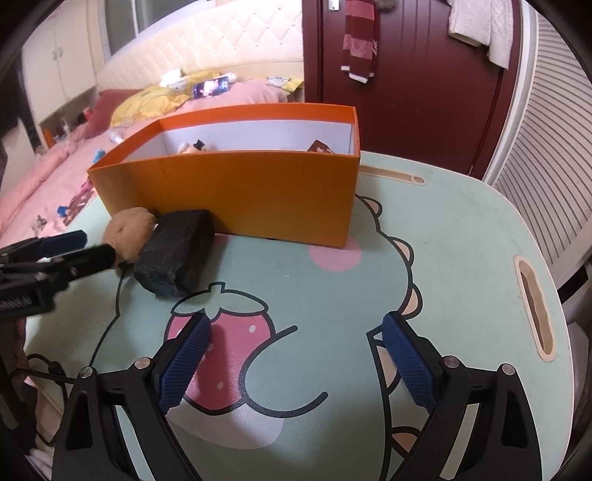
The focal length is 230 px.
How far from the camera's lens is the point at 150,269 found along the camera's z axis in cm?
11.2

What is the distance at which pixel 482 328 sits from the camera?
0.107 meters

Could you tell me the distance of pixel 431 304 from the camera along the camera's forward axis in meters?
0.124

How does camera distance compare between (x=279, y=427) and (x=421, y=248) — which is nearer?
(x=279, y=427)

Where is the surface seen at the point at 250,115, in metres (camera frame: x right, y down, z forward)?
(-0.048, -0.142, 0.206)

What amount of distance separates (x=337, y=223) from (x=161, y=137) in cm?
25.5

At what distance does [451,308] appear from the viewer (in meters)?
0.120

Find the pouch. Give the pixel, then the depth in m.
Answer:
[173,251], 0.120 m

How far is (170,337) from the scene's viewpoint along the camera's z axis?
0.368 feet

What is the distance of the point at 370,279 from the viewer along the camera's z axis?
13.8 cm

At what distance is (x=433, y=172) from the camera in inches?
9.09

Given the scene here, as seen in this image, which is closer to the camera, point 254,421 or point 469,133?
point 254,421

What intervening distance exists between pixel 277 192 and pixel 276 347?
0.279ft

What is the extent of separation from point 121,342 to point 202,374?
0.064 metres

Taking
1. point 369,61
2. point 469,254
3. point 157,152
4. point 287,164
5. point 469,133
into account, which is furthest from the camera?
point 469,133

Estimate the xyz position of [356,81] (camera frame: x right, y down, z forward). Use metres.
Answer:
(0.221, -0.624, 0.650)

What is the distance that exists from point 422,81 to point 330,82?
0.348 metres

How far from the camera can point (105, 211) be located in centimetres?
20.6
